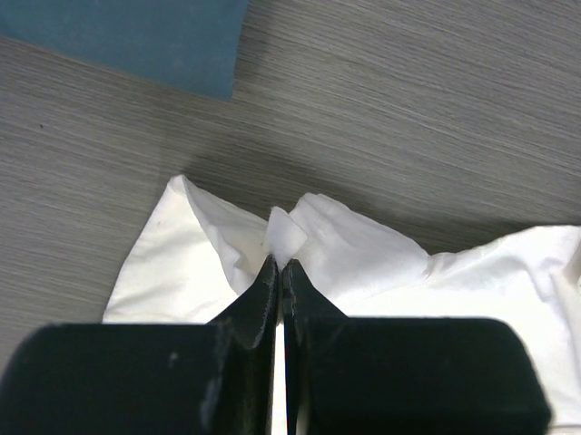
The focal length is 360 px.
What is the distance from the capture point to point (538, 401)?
0.03 metres

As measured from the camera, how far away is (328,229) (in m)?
0.29

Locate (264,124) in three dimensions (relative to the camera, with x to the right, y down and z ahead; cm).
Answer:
(-2.1, -7.6, 28.5)

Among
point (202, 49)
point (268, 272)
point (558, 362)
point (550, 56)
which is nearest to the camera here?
point (268, 272)

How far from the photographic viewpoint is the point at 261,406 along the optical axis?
0.218 feet

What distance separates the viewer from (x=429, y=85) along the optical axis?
290 millimetres

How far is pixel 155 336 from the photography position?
33 millimetres

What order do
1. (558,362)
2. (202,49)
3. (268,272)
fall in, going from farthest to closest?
(558,362), (202,49), (268,272)

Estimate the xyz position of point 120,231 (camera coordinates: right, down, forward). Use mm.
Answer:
(-144, 10, 299)

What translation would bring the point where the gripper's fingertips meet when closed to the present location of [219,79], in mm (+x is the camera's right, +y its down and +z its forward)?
(-41, -105, 70)

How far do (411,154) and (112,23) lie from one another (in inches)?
9.37

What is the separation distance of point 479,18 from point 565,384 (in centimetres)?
39.2

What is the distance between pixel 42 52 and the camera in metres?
0.25

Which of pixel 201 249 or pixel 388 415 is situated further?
pixel 201 249

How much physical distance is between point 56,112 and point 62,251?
0.11 m

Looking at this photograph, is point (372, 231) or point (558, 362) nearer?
point (372, 231)

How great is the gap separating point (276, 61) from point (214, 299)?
0.21m

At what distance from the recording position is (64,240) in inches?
11.66

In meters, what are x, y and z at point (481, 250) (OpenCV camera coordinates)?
(0.175, 0.029, 0.326)

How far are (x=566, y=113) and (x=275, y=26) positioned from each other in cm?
26.4

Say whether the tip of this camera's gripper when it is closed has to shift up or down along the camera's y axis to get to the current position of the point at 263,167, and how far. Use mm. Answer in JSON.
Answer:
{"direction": "up", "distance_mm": 61}

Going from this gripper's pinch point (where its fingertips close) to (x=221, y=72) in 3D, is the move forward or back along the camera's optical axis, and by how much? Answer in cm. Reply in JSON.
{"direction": "forward", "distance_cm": 6.8}

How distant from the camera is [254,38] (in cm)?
26.5

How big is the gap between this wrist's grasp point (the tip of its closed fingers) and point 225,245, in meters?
0.11

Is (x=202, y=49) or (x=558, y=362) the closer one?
(x=202, y=49)

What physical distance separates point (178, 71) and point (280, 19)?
97 mm

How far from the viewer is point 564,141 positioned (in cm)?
31.8
